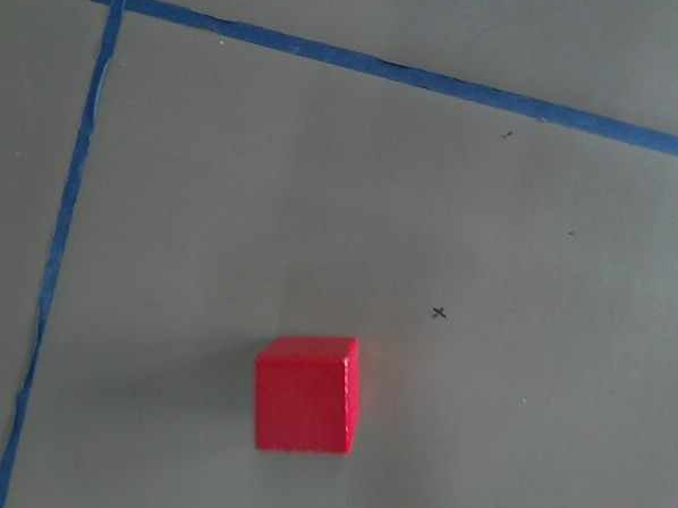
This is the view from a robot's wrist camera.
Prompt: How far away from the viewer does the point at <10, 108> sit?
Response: It's about 32.9 centimetres away.

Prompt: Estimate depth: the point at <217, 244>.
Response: Somewhere near 31.7 centimetres.

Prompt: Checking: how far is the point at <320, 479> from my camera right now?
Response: The depth is 31.9 centimetres.

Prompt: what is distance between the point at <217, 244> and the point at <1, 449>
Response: Roughly 20.2 centimetres in a straight line.

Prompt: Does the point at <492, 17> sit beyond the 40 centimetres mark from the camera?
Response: No.

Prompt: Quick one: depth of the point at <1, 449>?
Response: Roughly 34.5 centimetres.

